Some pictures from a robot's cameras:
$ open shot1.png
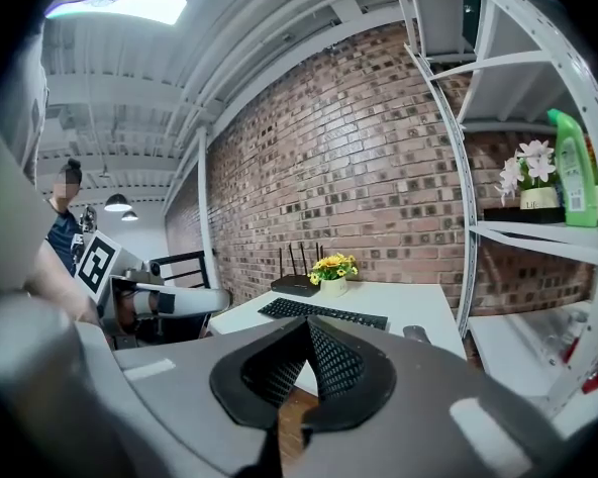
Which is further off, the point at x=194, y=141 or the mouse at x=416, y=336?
The point at x=194, y=141.

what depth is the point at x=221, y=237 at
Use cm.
~164.2 cm.

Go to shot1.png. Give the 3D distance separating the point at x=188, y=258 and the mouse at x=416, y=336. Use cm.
~201.7 cm.

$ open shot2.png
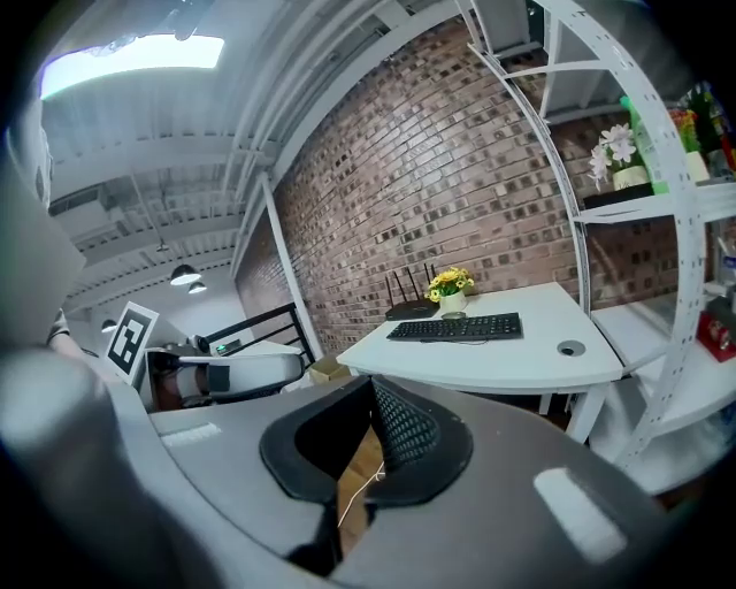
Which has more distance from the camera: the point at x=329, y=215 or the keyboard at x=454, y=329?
The point at x=329, y=215.

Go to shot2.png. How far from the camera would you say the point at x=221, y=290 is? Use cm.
~353.1 cm.

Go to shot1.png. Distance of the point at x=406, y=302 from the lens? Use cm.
~45.7 cm.

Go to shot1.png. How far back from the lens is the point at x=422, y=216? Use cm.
~53.9 cm.

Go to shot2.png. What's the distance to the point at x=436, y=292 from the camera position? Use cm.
~66.8 cm.

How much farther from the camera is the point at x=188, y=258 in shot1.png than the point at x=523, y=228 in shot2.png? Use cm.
96.6 cm.

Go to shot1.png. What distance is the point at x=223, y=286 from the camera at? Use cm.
~177.4 cm.

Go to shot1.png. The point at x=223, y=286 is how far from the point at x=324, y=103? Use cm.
~206.8 cm.

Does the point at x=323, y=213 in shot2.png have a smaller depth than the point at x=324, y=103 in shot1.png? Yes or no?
No.

